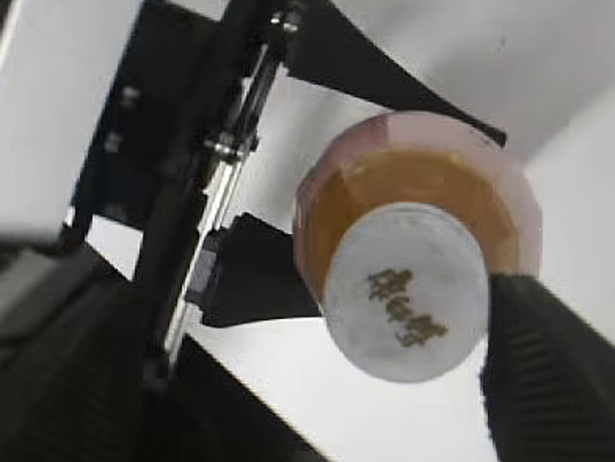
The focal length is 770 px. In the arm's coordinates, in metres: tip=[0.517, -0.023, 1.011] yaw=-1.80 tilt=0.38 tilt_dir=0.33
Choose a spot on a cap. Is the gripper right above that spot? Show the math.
Cap: pixel (408, 293)
Spot straight below the gripper: (327, 314)
Gap right in the picture ≈ 0.014 m
Gap up in the picture ≈ 0.004 m
Picture right, in the arm's axes = (cos(yaw), sin(yaw)) = (cos(-1.80), sin(-1.80)) = (-0.227, -0.974)
Picture up, in the arm's axes = (-sin(yaw), cos(yaw)) = (0.974, -0.227)
Move = gap right × picture right + gap up × picture up = 0.014 × (-0.227, -0.974) + 0.004 × (0.974, -0.227) = (0.001, -0.015) m
Target = tip + move = (0.517, -0.023) + (0.001, -0.015) = (0.518, -0.038) m
Distance to move = √(0.001² + (-0.015)²) = 0.015 m
Lined up (within 0.02 m)? 0.015 < 0.02, so yes
